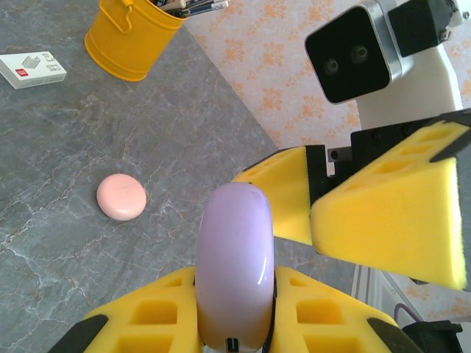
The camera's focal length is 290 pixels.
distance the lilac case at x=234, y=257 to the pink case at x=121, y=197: 24cm.
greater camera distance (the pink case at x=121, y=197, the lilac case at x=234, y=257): The pink case.
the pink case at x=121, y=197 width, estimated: 5cm.
